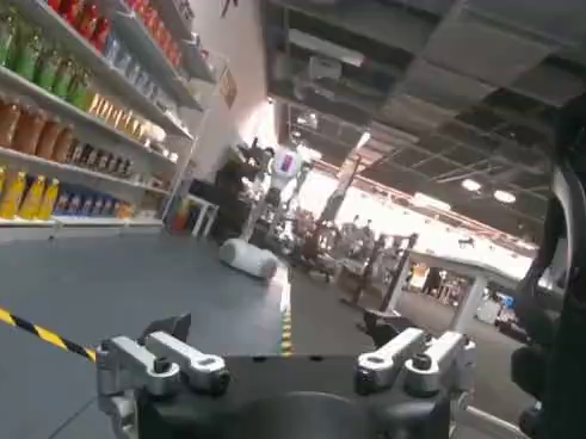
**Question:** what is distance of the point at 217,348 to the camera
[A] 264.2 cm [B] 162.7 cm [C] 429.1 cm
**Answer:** B

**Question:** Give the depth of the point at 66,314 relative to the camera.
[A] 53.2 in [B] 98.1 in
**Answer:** A

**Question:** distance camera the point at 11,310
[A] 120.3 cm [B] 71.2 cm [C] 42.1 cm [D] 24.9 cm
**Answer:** A

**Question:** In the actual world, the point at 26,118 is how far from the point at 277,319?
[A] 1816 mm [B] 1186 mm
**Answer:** A

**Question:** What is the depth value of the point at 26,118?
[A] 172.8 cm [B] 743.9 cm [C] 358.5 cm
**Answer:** A

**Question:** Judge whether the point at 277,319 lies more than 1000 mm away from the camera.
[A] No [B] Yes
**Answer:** B

